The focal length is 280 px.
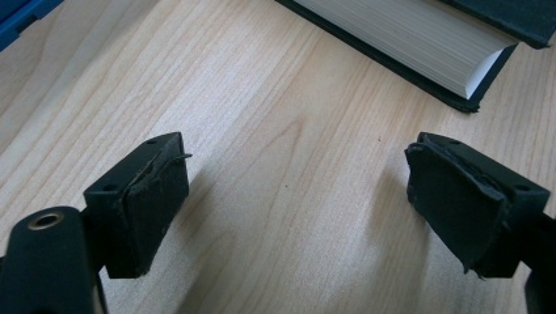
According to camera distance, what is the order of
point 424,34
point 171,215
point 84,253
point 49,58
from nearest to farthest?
point 84,253, point 171,215, point 424,34, point 49,58

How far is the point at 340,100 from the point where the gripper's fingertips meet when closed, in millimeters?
34

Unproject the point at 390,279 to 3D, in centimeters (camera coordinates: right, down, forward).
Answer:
(3.6, 3.9, 9.0)

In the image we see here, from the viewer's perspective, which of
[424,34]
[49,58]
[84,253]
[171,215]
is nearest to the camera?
[84,253]

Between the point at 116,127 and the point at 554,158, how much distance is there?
16.8cm

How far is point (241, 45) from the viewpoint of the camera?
0.13 meters

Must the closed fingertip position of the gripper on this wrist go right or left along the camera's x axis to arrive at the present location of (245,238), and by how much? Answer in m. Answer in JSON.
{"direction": "left", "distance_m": 0.021}

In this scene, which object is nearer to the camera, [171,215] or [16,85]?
[171,215]

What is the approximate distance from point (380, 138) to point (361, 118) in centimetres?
1.1

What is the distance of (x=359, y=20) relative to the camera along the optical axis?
0.12 metres

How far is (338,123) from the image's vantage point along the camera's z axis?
0.11 metres

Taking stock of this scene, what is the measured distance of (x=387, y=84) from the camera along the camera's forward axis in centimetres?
12.0

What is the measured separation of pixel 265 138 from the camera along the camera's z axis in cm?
10.9

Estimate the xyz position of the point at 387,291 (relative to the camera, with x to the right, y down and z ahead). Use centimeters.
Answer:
(3.5, 4.2, 8.8)

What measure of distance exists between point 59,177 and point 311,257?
0.09m

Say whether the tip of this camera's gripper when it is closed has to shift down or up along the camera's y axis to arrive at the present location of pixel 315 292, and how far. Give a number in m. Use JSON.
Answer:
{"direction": "down", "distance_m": 0.036}

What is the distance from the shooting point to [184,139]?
4.27 inches

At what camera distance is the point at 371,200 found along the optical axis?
3.92 inches

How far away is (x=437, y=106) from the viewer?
0.12 metres

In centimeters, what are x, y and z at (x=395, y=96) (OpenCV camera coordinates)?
(4.9, -2.5, 11.7)

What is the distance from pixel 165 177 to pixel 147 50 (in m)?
0.08

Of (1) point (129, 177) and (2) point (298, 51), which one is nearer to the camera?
(1) point (129, 177)

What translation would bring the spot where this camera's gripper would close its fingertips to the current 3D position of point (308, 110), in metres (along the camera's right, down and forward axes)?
(0.002, -0.025, 0.001)

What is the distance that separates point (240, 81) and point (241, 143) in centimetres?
2.9

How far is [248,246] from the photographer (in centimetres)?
9.3

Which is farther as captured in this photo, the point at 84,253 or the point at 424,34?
the point at 424,34

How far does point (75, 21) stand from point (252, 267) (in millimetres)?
139
